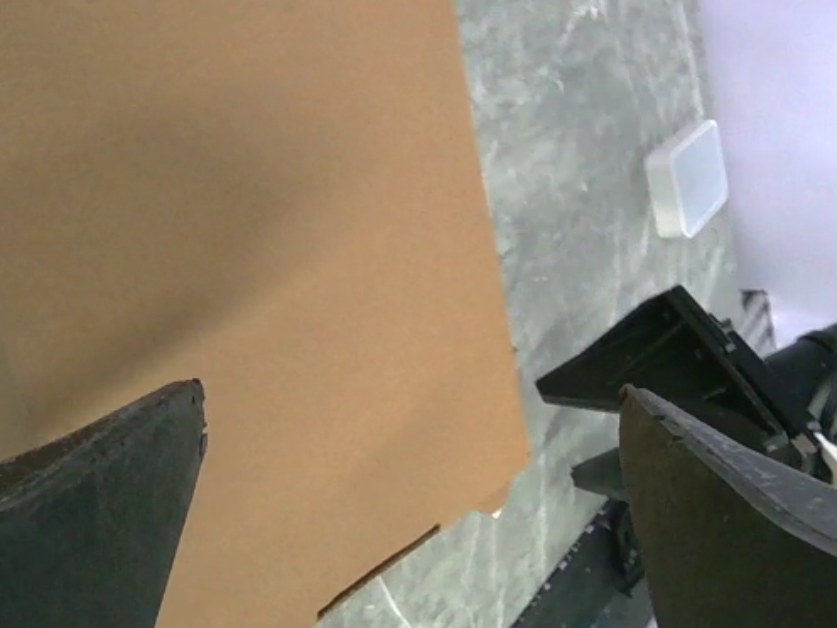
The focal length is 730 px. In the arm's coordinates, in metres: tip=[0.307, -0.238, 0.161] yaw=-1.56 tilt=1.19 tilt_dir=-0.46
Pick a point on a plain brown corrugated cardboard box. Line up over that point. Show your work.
Plain brown corrugated cardboard box: at (159, 76)
Where the gripper would land: (198, 389)
Error right in the picture ≈ -0.019 m
Error up in the picture ≈ 0.083 m
Picture right, in the arm's axes = (cos(yaw), sin(yaw)) = (cos(-1.56), sin(-1.56)) = (0.011, -1.000)
Picture up, in the arm's axes = (-sin(yaw), cos(yaw)) = (1.000, 0.011)
Move = error right · picture right + error up · picture up = -0.019 · (0.011, -1.000) + 0.083 · (1.000, 0.011) = (0.083, 0.020) m
New position = tip + move = (0.307, -0.238) + (0.083, 0.020) = (0.390, -0.218) m
Length of the move = √(0.083² + 0.020²) = 0.085 m
Lined up already (within 0.02 m)? 0.085 ≥ 0.02, so no
